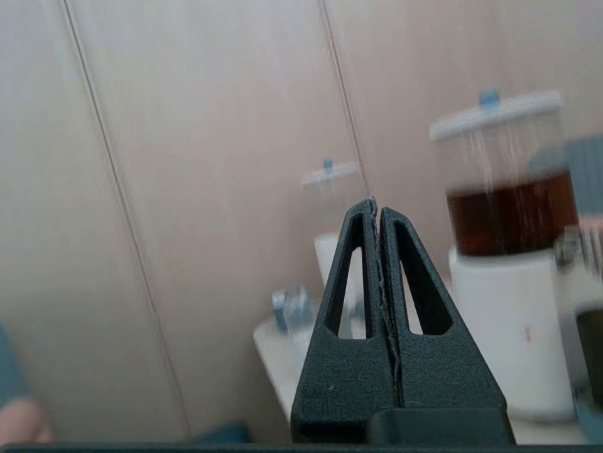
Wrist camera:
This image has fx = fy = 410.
Camera distance of the spot at pixel (59, 362) (meters)? Reply in plain English.
Answer:
Looking through the camera, the spot at pixel (59, 362) is about 1.46 meters away.
How far is the spot at pixel (55, 277) to the spot at pixel (428, 111) (meters)? Reply in plain English.
Answer:
Straight-line distance, the spot at pixel (55, 277) to the spot at pixel (428, 111): 1.59 meters.
What distance separates the spot at pixel (428, 111) from the camera (meters)? Reply in plain English.
Answer:
The distance between the lens and the spot at pixel (428, 111) is 1.76 meters.
Which is more close to camera, the spot at pixel (339, 200) or the spot at pixel (411, 100)? Reply in plain English.
Answer:
Of the spot at pixel (339, 200) and the spot at pixel (411, 100), the camera is closer to the spot at pixel (339, 200).
Depth reading at the spot at pixel (55, 277) (meters)? Reply in plain English.
Answer:
The camera sees the spot at pixel (55, 277) at a depth of 1.46 meters.
